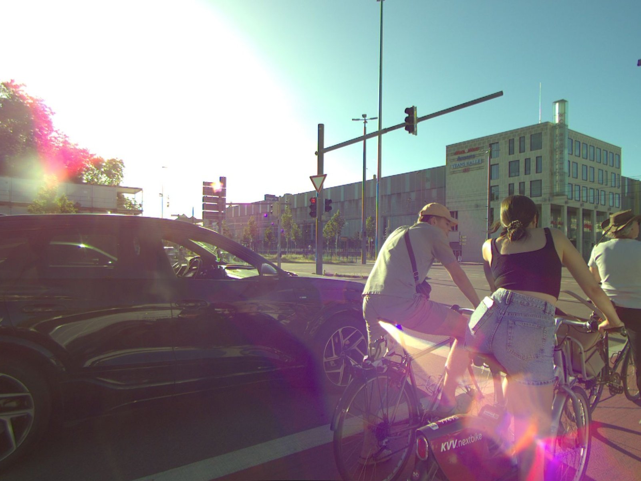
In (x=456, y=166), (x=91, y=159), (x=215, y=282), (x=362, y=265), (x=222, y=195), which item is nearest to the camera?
(x=362, y=265)

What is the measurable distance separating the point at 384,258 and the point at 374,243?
4.5 inches

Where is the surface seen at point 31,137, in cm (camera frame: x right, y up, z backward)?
(-3451, 1180, -4555)

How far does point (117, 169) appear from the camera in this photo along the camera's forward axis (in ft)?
205

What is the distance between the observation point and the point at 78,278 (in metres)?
2.72

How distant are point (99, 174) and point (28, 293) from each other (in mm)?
76690

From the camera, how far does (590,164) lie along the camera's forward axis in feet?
233

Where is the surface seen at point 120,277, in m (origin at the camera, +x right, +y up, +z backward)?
(-1.48, -0.26, -2.85)

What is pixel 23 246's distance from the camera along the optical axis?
2597 mm

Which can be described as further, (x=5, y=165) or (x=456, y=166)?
(x=456, y=166)

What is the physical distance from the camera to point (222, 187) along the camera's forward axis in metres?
33.0

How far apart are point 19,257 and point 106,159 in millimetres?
70387

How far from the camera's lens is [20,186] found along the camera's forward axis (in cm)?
3955

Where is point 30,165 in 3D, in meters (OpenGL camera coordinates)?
(-38.70, 9.65, -50.78)

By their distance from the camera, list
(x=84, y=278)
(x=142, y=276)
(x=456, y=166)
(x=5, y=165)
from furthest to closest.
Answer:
(x=456, y=166) > (x=5, y=165) > (x=142, y=276) > (x=84, y=278)

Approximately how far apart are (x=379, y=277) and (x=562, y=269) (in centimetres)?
97

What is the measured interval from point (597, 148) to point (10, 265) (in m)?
87.9

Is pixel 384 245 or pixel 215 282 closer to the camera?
pixel 384 245

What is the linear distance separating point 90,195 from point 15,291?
156ft

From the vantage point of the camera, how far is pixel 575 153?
223ft

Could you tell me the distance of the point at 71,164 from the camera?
60.7m

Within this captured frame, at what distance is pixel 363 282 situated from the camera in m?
2.60

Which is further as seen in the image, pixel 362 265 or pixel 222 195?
pixel 222 195
